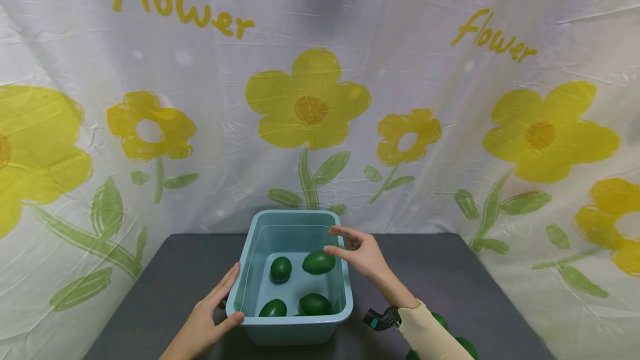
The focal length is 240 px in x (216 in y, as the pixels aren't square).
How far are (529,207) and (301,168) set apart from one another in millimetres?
598

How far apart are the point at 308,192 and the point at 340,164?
0.138 m

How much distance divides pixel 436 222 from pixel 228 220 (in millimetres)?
710

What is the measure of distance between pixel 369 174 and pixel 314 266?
1.037 ft

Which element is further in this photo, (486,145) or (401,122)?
(486,145)

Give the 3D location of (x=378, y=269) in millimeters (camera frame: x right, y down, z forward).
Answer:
(97, 180, 440)

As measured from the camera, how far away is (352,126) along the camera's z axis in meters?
0.598

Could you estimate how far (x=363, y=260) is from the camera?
17.48 inches

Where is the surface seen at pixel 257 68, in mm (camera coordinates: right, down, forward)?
(-134, -246, 477)

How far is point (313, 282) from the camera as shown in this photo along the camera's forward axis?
0.648 meters

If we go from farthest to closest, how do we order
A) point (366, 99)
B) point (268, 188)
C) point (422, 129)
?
1. point (268, 188)
2. point (422, 129)
3. point (366, 99)

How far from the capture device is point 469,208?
0.771 meters

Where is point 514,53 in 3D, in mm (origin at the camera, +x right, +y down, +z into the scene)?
(420, -313, 533)

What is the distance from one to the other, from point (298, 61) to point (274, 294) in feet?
2.008

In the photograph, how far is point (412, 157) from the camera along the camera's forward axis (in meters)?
0.679

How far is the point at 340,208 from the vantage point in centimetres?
76.6

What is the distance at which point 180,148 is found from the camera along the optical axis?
1.907 feet

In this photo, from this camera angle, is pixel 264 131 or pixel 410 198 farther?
pixel 410 198

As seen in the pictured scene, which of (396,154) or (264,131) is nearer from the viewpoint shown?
(264,131)

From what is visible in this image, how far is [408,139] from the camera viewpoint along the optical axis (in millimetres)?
623

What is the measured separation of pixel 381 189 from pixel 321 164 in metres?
0.208

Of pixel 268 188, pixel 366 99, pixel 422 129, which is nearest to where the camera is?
pixel 366 99

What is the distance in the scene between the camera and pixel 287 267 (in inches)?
26.13
